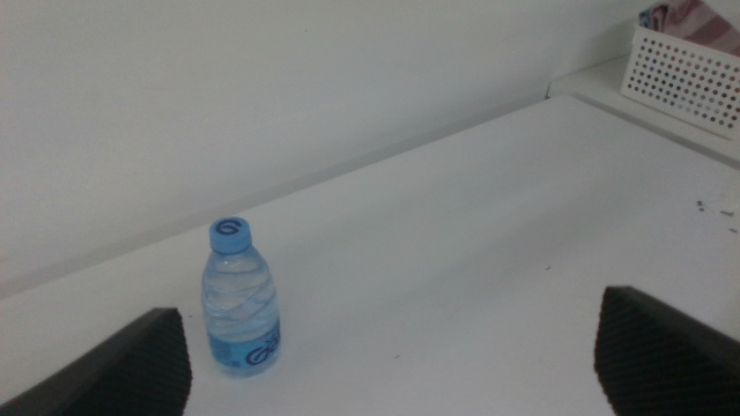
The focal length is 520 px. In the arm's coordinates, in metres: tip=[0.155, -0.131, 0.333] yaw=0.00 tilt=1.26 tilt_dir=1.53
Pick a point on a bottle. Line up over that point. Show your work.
Bottle: pixel (237, 296)
Where the gripper would land: below the picture
Gap right in the picture ≈ -0.086 m
Gap up in the picture ≈ 0.221 m
Picture right, in the arm's axes = (cos(yaw), sin(yaw)) = (cos(0.00), sin(0.00)) = (1.000, 0.000)
Picture up, in the arm's axes = (-sin(yaw), cos(yaw)) = (0.000, 1.000)
Move = gap right × picture right + gap up × picture up = -0.086 × (1.000, 0.000) + 0.221 × (0.000, 1.000) = (-0.086, 0.221) m
Goal = tip + move = (0.155, -0.131) + (-0.086, 0.221) = (0.069, 0.090) m
Length of the move = √((-0.086)² + 0.221²) = 0.237 m
Already lined up (within 0.02 m)? 0.237 ≥ 0.02, so no
